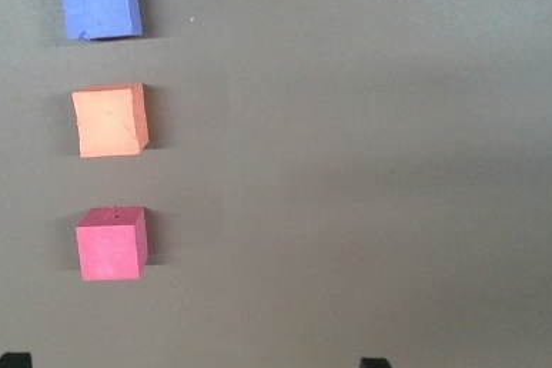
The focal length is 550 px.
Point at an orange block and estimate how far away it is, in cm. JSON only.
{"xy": [110, 116], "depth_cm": 52.3}
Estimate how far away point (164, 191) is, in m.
0.606
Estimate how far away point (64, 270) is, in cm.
63.0
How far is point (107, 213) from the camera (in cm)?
59.9
